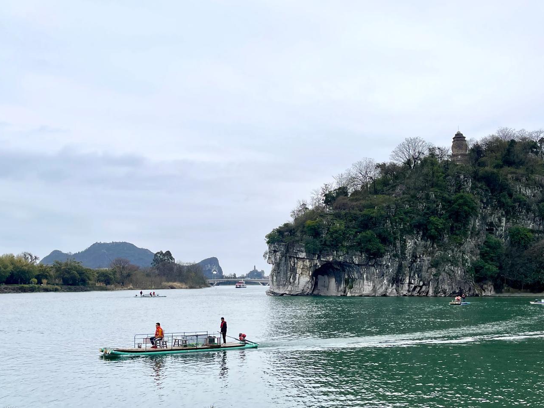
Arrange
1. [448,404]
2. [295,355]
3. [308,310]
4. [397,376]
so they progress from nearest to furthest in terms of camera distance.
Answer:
[448,404]
[397,376]
[295,355]
[308,310]

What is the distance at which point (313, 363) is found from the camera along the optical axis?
33.6 meters

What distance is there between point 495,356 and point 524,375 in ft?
19.5

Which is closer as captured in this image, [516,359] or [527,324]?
[516,359]

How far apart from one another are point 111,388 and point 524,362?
26477 millimetres

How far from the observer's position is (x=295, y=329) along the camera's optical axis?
51557 mm

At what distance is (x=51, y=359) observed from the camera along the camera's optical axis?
120ft

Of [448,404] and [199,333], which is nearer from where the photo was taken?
[448,404]

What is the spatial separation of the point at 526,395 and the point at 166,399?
18.6m

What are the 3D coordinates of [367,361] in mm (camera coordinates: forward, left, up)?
(34028, -6619, -10972)

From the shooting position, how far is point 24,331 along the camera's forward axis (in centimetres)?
5336

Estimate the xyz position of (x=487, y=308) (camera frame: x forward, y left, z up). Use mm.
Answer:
(73943, -32568, -15776)

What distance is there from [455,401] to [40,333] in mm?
43082

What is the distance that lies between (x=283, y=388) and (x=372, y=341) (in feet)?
54.8

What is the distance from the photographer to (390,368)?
31.9 m

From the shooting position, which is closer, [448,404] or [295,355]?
[448,404]

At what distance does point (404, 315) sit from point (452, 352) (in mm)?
26934

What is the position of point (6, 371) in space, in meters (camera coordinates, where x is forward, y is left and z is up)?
(32.74, 17.77, -11.19)

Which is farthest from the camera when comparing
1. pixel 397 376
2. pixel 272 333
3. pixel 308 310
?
pixel 308 310

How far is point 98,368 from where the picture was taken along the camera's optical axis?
109 ft

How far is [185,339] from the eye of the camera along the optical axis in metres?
38.9

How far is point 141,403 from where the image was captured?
82.1 ft

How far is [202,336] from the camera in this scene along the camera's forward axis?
39.4m
